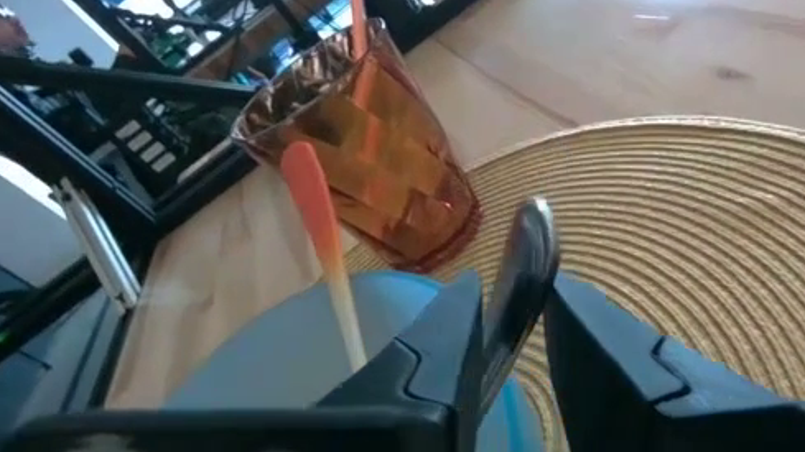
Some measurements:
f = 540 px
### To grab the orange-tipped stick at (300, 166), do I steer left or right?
left

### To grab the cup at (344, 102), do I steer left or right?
left

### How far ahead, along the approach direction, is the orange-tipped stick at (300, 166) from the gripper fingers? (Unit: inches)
3.5 inches

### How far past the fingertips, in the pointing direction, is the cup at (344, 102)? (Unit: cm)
12.8 centimeters

